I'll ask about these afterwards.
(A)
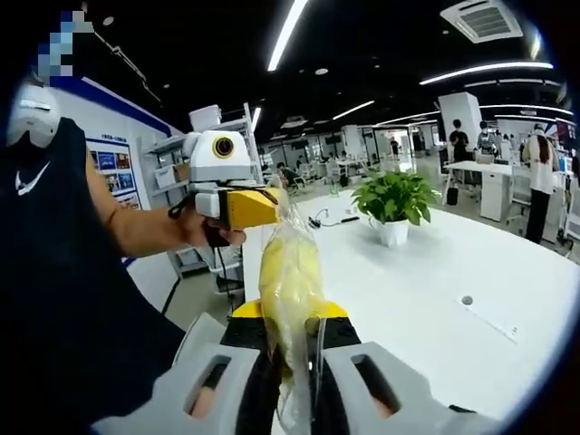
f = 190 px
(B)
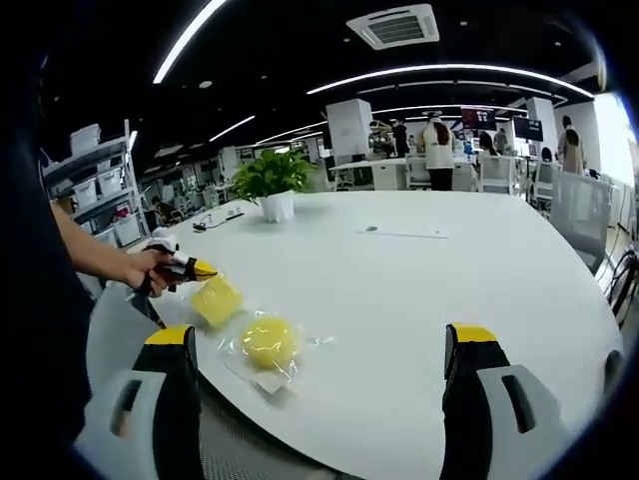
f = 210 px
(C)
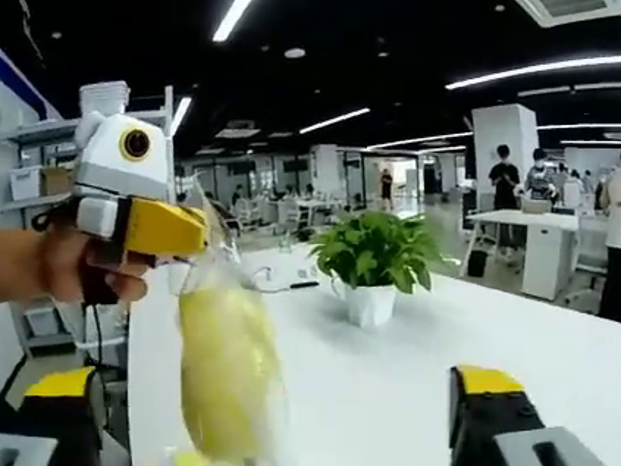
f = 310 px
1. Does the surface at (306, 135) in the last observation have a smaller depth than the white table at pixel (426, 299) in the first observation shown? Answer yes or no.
No.
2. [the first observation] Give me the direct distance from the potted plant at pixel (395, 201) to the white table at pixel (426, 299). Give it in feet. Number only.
1.2
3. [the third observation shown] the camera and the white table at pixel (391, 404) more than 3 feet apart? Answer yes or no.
No.
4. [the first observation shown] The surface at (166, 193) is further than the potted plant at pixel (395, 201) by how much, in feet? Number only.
5.8
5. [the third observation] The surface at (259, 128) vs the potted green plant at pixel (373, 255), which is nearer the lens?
potted green plant at pixel (373, 255)
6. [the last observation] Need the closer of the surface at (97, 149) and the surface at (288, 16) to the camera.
surface at (97, 149)
